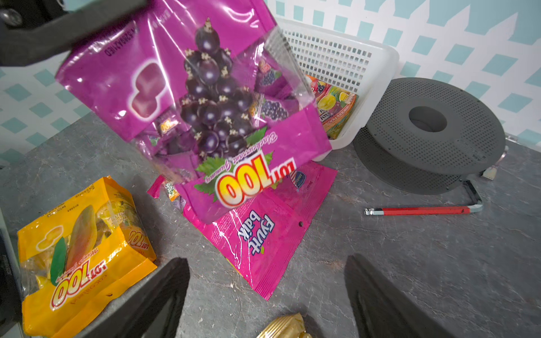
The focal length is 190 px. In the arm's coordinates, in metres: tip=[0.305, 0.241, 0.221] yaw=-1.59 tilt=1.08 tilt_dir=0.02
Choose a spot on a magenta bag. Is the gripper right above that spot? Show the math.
Magenta bag: at (164, 75)
Spot straight below the gripper: (279, 295)
Error right in the picture ≈ -0.071 m
Error up in the picture ≈ 0.111 m
Picture right, in the arm's axes = (cos(yaw), sin(yaw)) = (cos(-1.59), sin(-1.59)) = (-0.019, -1.000)
Picture up, in the arm's axes = (-sin(yaw), cos(yaw)) = (1.000, -0.019)
Move = error right * picture right + error up * picture up = -0.071 * (-0.019, -1.000) + 0.111 * (1.000, -0.019) = (0.112, 0.069) m
Target = tip + move = (0.305, 0.241) + (0.112, 0.069) = (0.417, 0.310) m
Distance to move = sqrt(0.112^2 + 0.069^2) = 0.132 m
Lined up (within 0.02 m)? 0.132 >= 0.02, so no
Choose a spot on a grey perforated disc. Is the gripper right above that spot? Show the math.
Grey perforated disc: at (421, 104)
Spot straight below the gripper: (279, 295)
Error right in the picture ≈ 0.264 m
Error up in the picture ≈ 0.263 m
Picture right, in the arm's axes = (cos(yaw), sin(yaw)) = (cos(-1.59), sin(-1.59)) = (-0.019, -1.000)
Picture up, in the arm's axes = (-sin(yaw), cos(yaw)) = (1.000, -0.019)
Move = error right * picture right + error up * picture up = 0.264 * (-0.019, -1.000) + 0.263 * (1.000, -0.019) = (0.258, -0.269) m
Target = tip + move = (0.305, 0.241) + (0.258, -0.269) = (0.563, -0.028) m
Distance to move = sqrt(0.258^2 + (-0.269)^2) = 0.373 m
Lined up (within 0.02 m)? 0.373 >= 0.02, so no
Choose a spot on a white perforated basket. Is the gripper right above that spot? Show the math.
White perforated basket: at (354, 64)
Spot straight below the gripper: (279, 295)
Error right in the picture ≈ 0.177 m
Error up in the picture ≈ 0.388 m
Picture right, in the arm's axes = (cos(yaw), sin(yaw)) = (cos(-1.59), sin(-1.59)) = (-0.019, -1.000)
Picture up, in the arm's axes = (-sin(yaw), cos(yaw)) = (1.000, -0.019)
Move = error right * picture right + error up * picture up = 0.177 * (-0.019, -1.000) + 0.388 * (1.000, -0.019) = (0.385, -0.184) m
Target = tip + move = (0.305, 0.241) + (0.385, -0.184) = (0.690, 0.057) m
Distance to move = sqrt(0.385^2 + (-0.184)^2) = 0.427 m
Lined up (within 0.02 m)? 0.427 >= 0.02, so no
